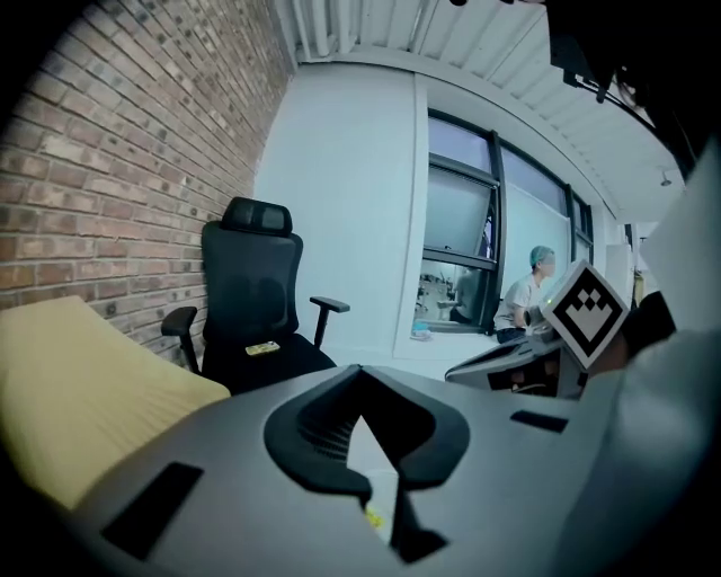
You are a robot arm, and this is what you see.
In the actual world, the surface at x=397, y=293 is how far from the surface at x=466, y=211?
Roughly 46.0 in

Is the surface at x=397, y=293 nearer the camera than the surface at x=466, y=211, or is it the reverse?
The surface at x=397, y=293

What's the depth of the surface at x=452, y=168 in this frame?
Roughly 48.5 in

